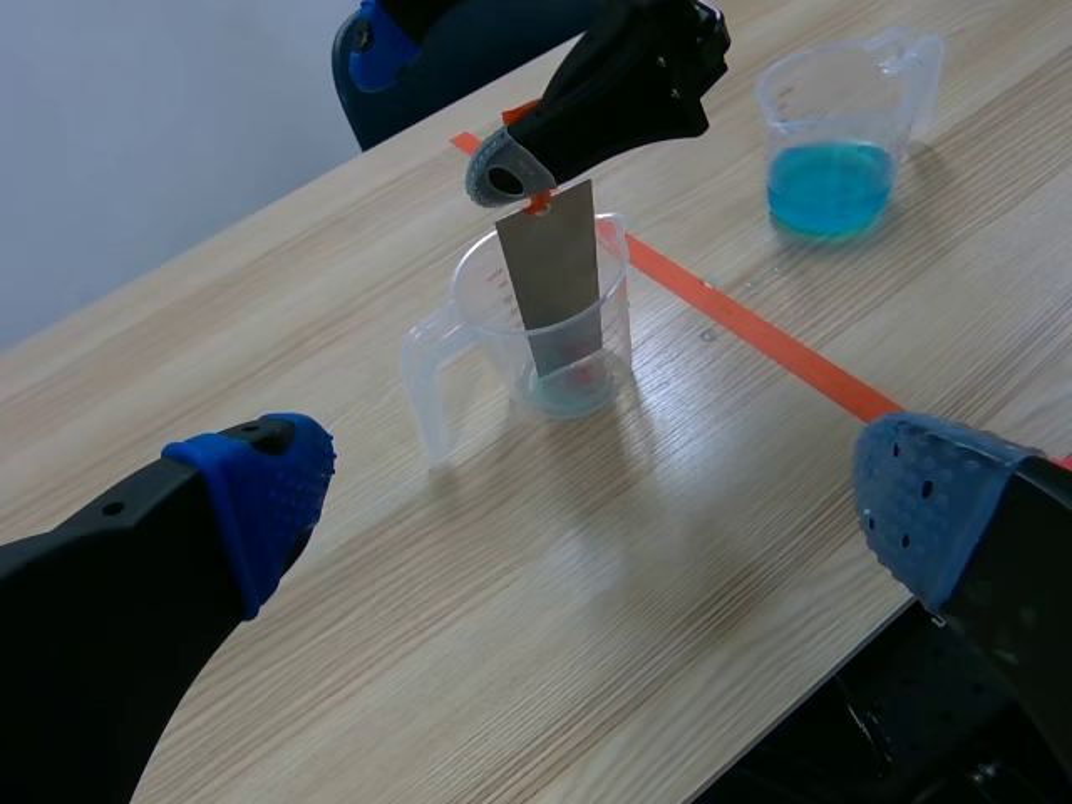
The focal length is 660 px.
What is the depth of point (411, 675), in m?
0.316
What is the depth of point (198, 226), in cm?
104.8
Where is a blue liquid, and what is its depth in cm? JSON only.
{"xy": [828, 188], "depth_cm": 40.2}
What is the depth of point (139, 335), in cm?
55.0
